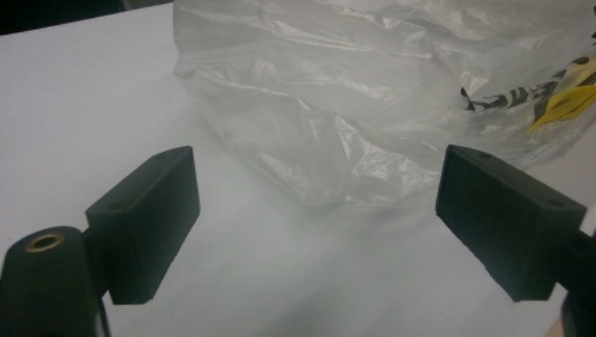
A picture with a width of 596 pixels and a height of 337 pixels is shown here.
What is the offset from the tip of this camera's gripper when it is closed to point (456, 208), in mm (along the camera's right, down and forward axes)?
(40, 11, -16)

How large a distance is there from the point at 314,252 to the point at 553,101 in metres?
0.166

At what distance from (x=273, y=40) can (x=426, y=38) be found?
0.078 m

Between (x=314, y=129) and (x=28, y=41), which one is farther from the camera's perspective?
(x=28, y=41)

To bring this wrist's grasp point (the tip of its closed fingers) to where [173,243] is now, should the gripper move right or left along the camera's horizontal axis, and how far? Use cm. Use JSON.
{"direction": "left", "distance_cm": 4.5}

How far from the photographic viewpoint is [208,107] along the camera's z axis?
0.611 feet

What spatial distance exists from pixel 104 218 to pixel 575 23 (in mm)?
362

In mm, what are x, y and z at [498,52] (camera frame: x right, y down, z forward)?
(166, -97, 252)

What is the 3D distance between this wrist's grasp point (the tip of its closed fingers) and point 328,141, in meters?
0.036

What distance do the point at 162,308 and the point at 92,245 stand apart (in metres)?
0.077

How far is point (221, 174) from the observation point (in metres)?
0.185

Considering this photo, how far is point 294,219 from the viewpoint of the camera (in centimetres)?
16.2

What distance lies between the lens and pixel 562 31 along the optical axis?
10.10 inches

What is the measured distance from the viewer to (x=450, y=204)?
0.099 m

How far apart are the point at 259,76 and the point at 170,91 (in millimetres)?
120

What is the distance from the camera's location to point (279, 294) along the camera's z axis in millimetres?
133

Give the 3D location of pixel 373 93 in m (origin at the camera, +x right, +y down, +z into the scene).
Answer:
(0.040, -0.040, 0.162)

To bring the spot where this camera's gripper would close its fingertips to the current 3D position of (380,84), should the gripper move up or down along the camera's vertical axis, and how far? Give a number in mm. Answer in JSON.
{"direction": "up", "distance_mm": 46}

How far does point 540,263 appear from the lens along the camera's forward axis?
0.233ft

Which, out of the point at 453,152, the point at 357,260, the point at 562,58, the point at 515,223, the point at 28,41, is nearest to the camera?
the point at 515,223

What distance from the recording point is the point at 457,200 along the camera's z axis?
9.5cm

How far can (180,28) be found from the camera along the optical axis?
18.4 cm

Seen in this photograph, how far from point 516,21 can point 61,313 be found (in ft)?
1.199

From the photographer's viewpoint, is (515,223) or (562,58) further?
(562,58)

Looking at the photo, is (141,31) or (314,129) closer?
(314,129)

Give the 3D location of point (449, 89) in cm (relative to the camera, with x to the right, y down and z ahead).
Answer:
(8.2, -4.3, 16.5)

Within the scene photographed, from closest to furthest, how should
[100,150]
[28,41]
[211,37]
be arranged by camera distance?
[211,37] → [100,150] → [28,41]
